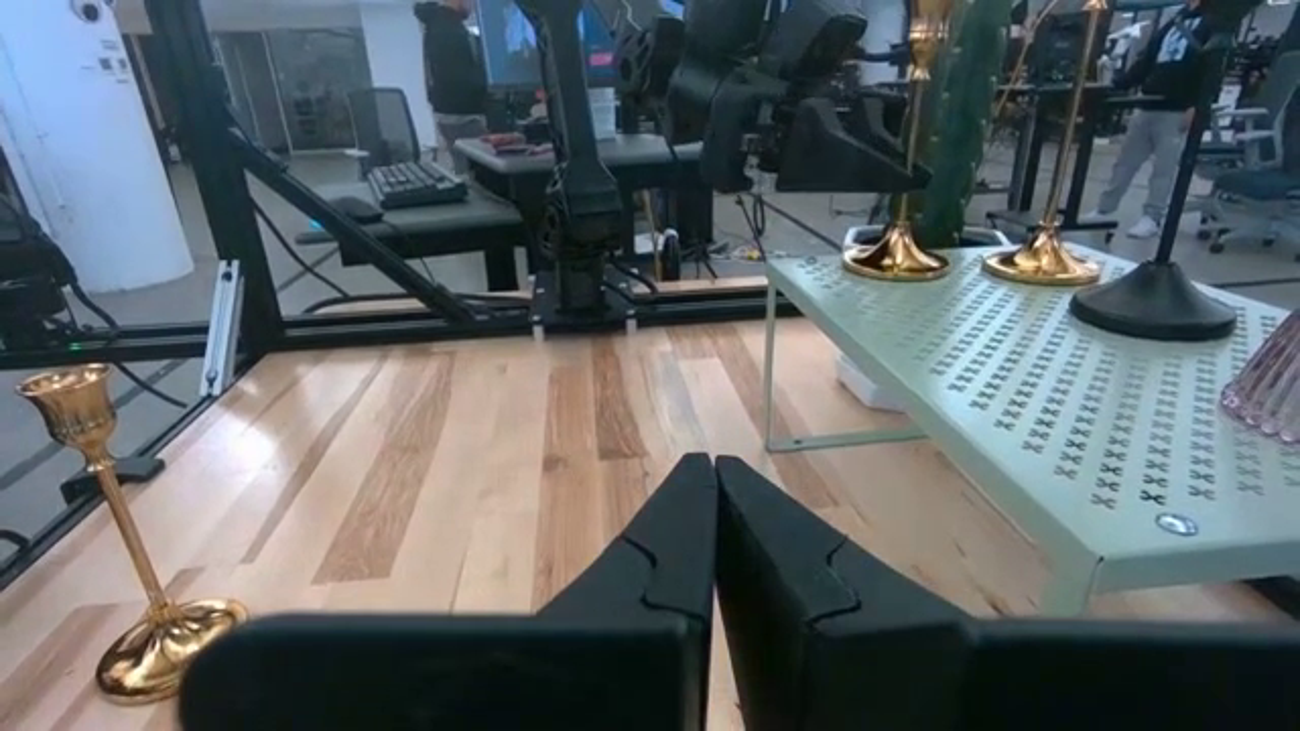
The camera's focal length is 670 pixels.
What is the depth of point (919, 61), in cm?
38.2
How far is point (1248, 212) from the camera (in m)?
3.70
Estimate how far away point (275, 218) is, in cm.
78.3
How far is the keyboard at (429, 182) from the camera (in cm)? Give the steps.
Physical size: about 16.3 cm
Opposite edges: (373, 188), (460, 179)
Size in pixels = sqrt((460 - 373)^2 + (188 - 179)^2) = 87 px
Distance = focal length * physical size / size in pixels = 670 * 16.3 / 87 = 125.5 cm
